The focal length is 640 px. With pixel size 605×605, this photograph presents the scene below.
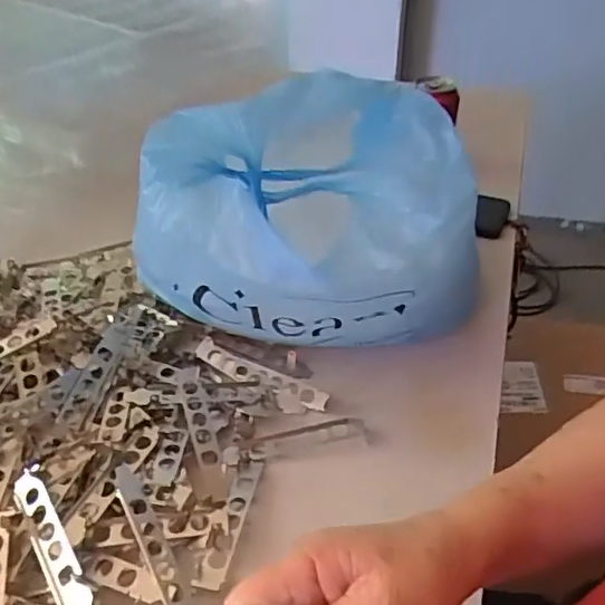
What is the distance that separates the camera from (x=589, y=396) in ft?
3.438

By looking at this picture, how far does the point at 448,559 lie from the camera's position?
318mm

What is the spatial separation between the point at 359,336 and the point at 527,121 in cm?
68.5

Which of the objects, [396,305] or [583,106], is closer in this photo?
[396,305]

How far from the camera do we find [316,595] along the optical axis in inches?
12.18

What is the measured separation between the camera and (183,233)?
46.2cm

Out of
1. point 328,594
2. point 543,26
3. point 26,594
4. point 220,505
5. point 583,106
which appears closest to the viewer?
point 328,594

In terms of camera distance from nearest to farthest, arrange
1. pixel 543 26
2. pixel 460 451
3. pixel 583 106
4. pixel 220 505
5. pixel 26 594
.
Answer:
1. pixel 26 594
2. pixel 220 505
3. pixel 460 451
4. pixel 543 26
5. pixel 583 106

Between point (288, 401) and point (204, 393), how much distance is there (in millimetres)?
73

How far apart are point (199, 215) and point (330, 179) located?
0.150 metres

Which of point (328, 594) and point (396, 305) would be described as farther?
point (396, 305)

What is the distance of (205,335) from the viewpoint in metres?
0.608

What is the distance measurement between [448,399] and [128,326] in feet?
0.974

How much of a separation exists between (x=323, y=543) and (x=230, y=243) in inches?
8.60

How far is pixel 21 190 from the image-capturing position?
2.581 feet

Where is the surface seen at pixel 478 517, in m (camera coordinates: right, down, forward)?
(0.096, 0.117, 0.346)

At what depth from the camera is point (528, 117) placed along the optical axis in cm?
104.8

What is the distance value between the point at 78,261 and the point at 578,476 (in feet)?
1.804

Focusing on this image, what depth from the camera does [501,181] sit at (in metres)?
1.136

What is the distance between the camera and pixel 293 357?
0.592 metres

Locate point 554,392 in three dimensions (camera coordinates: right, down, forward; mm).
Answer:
(423, 151, 1073)

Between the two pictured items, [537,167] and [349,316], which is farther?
[537,167]

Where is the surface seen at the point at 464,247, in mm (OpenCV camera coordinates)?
(138, -47, 541)
